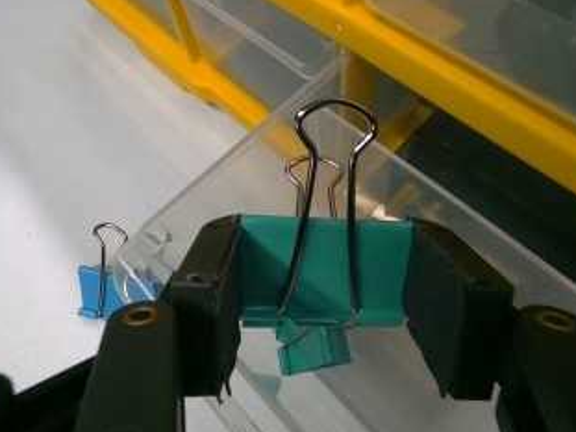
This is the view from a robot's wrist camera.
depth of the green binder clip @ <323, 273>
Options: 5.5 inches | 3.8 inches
3.8 inches

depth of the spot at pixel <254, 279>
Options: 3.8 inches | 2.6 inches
3.8 inches

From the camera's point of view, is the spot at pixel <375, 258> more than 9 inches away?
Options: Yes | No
No

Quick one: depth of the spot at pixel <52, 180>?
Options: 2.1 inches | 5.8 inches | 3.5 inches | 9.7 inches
9.7 inches

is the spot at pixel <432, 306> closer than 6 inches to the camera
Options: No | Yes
Yes

